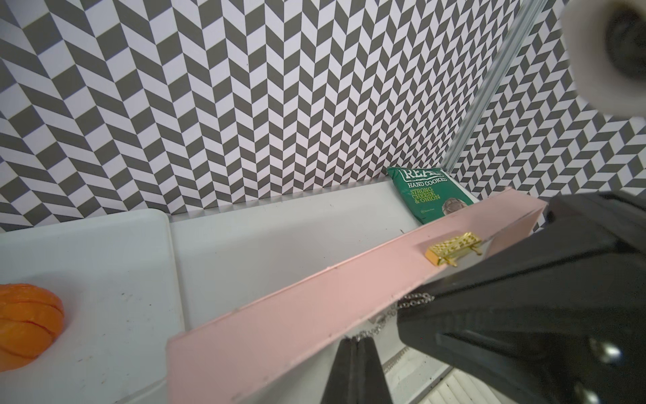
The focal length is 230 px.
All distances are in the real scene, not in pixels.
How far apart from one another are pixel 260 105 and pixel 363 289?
1.181ft

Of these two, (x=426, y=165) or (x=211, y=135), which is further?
(x=426, y=165)

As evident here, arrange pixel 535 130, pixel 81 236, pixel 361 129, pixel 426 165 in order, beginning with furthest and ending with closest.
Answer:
pixel 426 165, pixel 535 130, pixel 361 129, pixel 81 236

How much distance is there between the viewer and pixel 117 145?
1.029 ft

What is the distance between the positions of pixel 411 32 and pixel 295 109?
0.251 m

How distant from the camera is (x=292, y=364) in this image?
0.243 feet

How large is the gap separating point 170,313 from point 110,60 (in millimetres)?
290

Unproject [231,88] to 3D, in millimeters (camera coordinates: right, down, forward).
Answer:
(-156, -171, 335)

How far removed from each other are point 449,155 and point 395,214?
0.371 metres

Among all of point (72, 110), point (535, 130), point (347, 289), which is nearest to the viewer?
point (347, 289)

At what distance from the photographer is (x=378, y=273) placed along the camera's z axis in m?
0.104

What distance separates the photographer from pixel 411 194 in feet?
1.799

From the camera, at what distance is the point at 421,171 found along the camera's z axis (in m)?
0.597

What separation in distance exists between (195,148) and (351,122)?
0.294m

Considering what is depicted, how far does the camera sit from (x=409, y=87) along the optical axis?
0.493 m

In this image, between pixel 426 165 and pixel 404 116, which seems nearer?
pixel 404 116

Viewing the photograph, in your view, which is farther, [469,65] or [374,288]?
[469,65]

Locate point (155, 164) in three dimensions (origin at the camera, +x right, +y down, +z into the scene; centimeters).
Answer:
(-28.1, -6.9, 35.0)

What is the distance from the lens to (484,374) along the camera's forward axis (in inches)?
3.66

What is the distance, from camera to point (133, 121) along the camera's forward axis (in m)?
0.306

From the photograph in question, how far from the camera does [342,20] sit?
348mm

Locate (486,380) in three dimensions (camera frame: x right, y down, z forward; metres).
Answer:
(0.062, 0.066, 0.094)

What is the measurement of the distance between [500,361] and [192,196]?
0.464 meters
